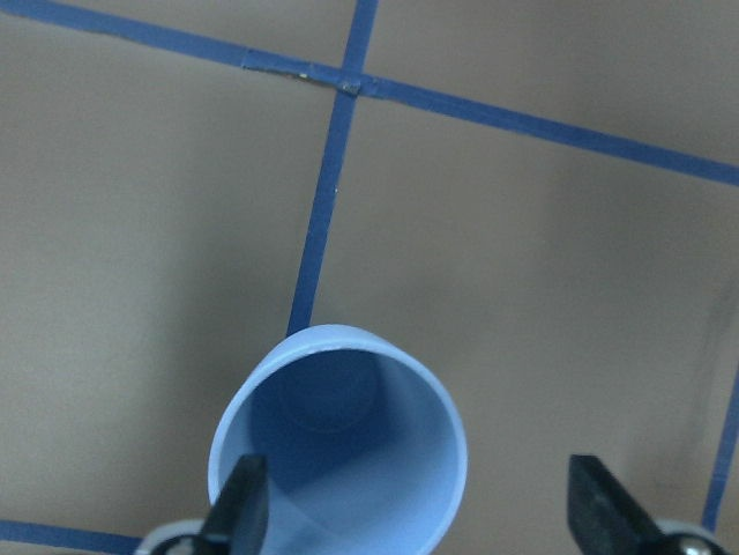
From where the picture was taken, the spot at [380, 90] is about 0.259 m away.
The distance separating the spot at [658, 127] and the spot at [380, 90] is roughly 0.146 m.
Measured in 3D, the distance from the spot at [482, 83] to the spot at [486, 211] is 0.062 m.
